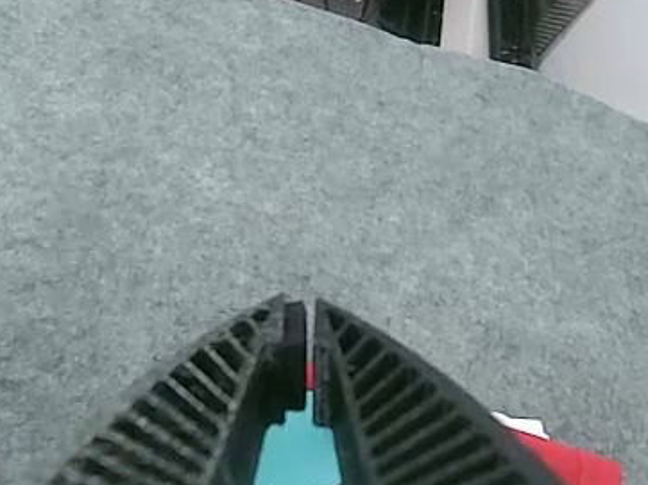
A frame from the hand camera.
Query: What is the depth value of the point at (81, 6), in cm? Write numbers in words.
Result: Forty centimetres.
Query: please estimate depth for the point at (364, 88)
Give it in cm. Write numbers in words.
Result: Forty-two centimetres.
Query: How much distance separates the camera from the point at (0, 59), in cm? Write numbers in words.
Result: Thirty-eight centimetres.
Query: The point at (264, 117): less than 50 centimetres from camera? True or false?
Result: True.
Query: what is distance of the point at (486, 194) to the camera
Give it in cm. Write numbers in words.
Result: Forty-one centimetres.
